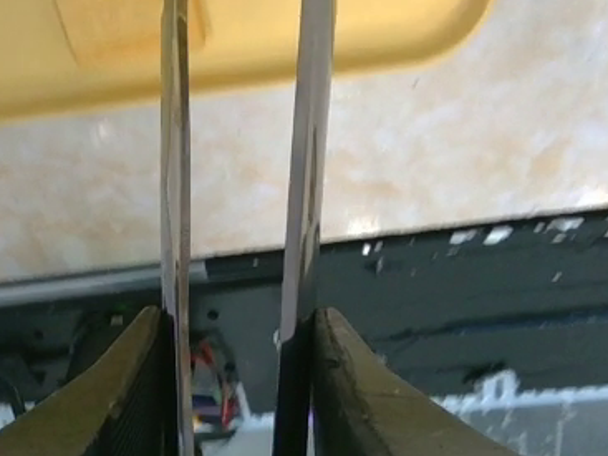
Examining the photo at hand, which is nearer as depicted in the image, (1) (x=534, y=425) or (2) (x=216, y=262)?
(2) (x=216, y=262)

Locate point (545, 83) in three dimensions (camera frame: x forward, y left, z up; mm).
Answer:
(315, -102, 61)

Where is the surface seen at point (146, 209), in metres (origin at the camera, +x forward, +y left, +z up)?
(0.350, 0.079, 0.009)

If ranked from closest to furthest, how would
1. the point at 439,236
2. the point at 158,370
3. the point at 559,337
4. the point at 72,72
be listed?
the point at 158,370 < the point at 72,72 < the point at 439,236 < the point at 559,337

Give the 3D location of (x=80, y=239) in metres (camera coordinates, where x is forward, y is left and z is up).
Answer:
(0.361, 0.116, -0.006)

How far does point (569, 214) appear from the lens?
357 millimetres

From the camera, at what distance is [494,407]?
42.8 cm

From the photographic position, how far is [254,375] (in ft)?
1.343

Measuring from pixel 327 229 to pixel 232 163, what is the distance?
0.195 feet

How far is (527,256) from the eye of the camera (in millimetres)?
368

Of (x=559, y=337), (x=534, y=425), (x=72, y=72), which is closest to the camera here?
(x=72, y=72)

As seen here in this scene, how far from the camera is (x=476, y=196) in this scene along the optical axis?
0.349 meters

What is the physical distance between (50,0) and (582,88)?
0.744 ft

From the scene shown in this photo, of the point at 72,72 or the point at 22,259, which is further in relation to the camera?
the point at 22,259

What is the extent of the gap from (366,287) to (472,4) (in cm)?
15.2

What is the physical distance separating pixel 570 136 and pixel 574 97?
0.78 inches

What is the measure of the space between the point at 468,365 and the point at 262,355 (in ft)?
0.375

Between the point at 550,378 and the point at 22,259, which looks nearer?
the point at 22,259

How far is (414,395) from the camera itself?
10.0cm

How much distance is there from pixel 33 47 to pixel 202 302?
0.155 m

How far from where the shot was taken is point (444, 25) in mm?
296

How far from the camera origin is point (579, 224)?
358 mm

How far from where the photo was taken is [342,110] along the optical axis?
321 mm
